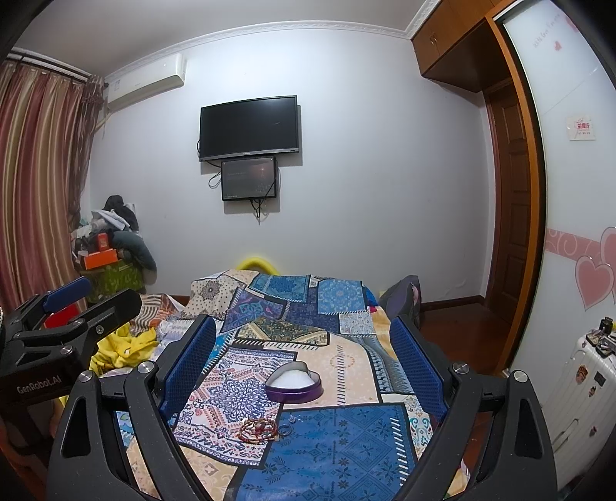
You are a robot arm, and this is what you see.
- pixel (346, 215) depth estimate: 166 centimetres.
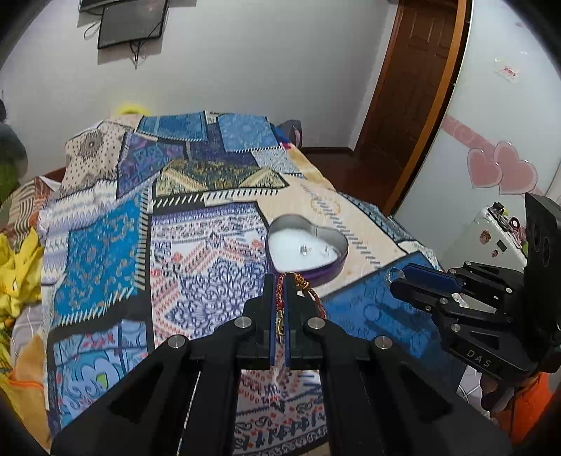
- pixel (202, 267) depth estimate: 24 centimetres.
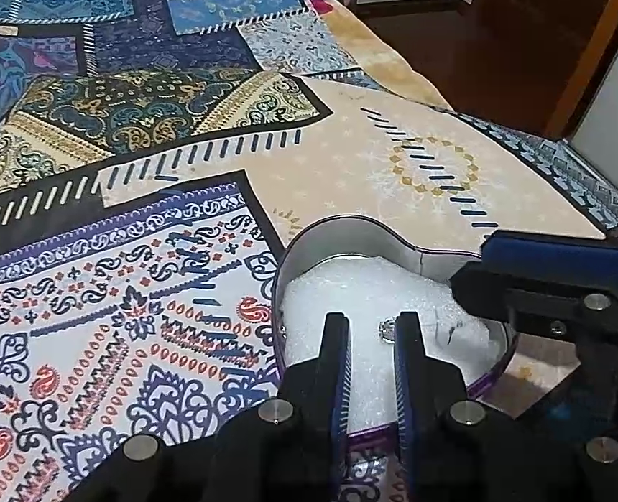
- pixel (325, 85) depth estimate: 32 centimetres.
